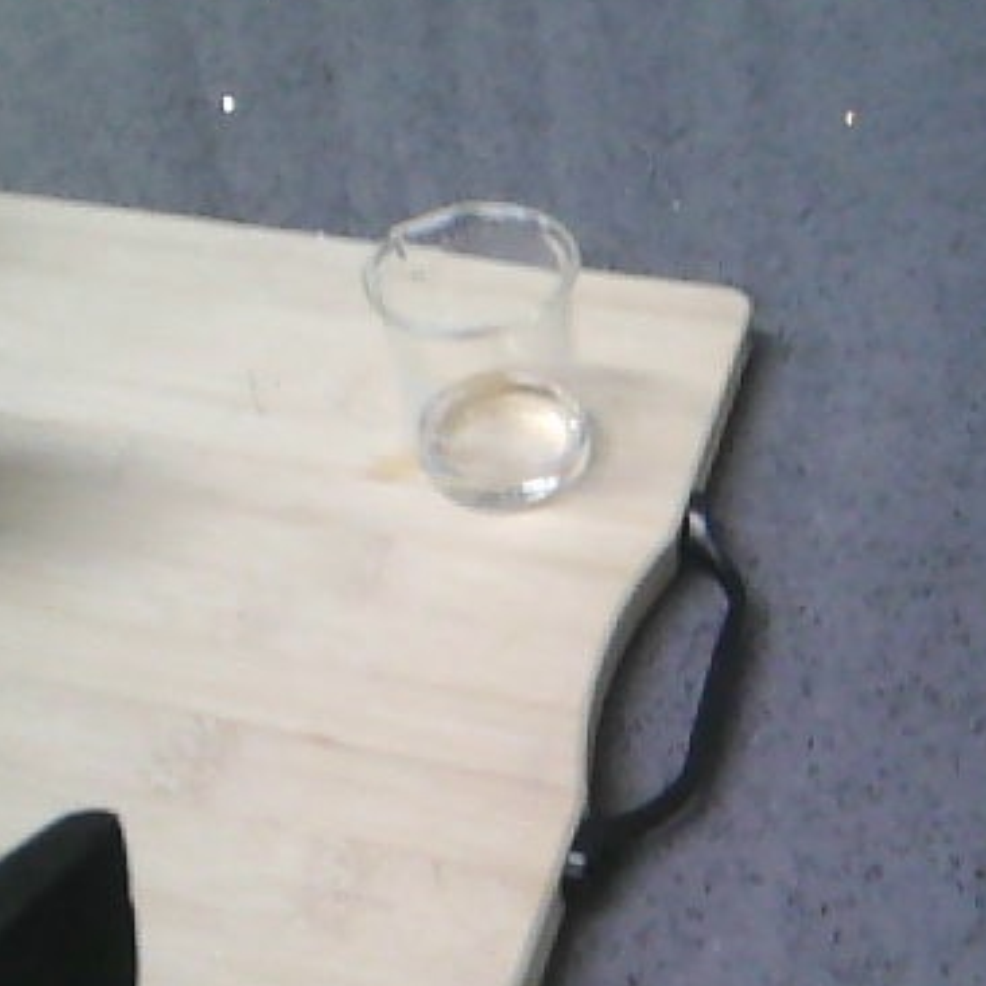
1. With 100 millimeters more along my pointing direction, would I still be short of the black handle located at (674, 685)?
Yes.
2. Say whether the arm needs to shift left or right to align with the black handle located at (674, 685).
Right.
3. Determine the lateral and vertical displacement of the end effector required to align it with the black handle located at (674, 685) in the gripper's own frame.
11 millimeters right, then 71 millimeters down.
